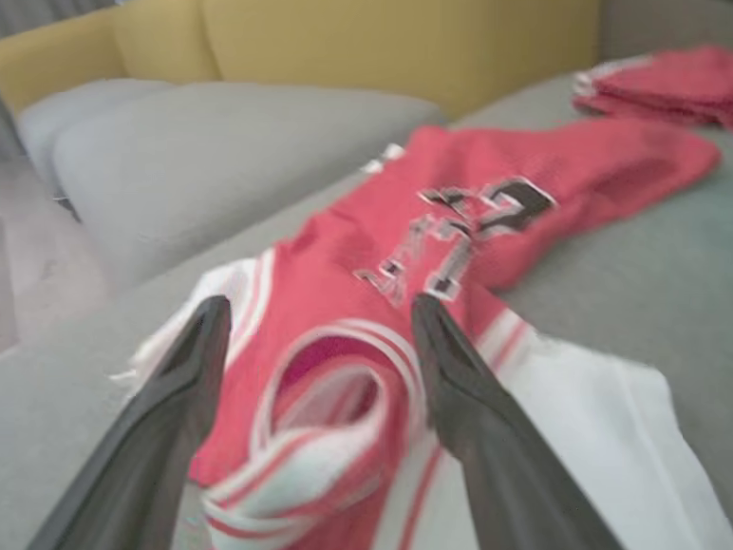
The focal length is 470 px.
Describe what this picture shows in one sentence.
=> A gripper's two dark fingers are held over a red and white garment spread on a grey surface, with grey and yellow cushioned seating behind it.
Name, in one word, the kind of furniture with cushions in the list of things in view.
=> Sofa
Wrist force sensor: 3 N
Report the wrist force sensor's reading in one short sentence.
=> The wrist force sensor reads 3 N.
Quick one: the point seen at (395, 5) or the white sleeve seen at (613, 443), which is farther out from the camera?
=> point seen at (395, 5)
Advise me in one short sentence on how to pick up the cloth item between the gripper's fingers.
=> Pinch a raised fold of the fabric gently and lift slowly so it doesn't snag.
What distance is there between the point seen at (395, 5) and the point seen at (516, 166), in cm? Just the number.
=> 62.9
What is the distance between the camera and the spot at pixel (670, 101), in cm? Just the number.
=> 41.4
Tell me which of the spot at pixel (513, 289) and the point seen at (516, 166) is more distant from the lens.
=> point seen at (516, 166)
